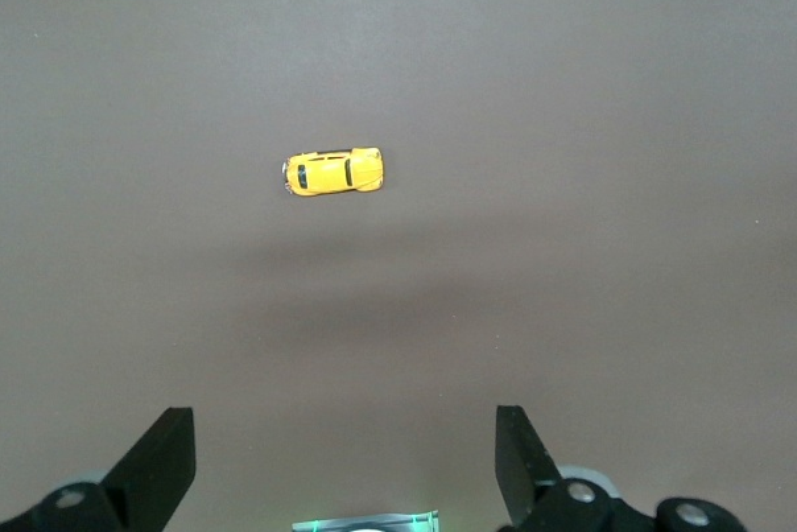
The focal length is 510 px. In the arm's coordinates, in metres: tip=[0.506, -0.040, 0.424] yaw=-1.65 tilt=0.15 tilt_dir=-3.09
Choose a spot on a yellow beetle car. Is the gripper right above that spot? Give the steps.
Yellow beetle car: at (343, 169)
Going straight down, the gripper lands at: (361, 187)
Gap right in the picture ≈ -0.019 m
Gap up in the picture ≈ 0.022 m
Picture right, in the arm's axes = (cos(yaw), sin(yaw)) = (cos(-1.65), sin(-1.65)) = (-0.079, -0.997)
Picture up, in the arm's axes = (-sin(yaw), cos(yaw)) = (0.997, -0.079)
Move = gap right * picture right + gap up * picture up = -0.019 * (-0.079, -0.997) + 0.022 * (0.997, -0.079) = (0.023, 0.017) m
Target = tip + move = (0.506, -0.040) + (0.023, 0.017) = (0.529, -0.023) m
Distance to move = sqrt(0.023^2 + 0.017^2) = 0.029 m
Lined up (within 0.02 m)? 0.029 >= 0.02, so no
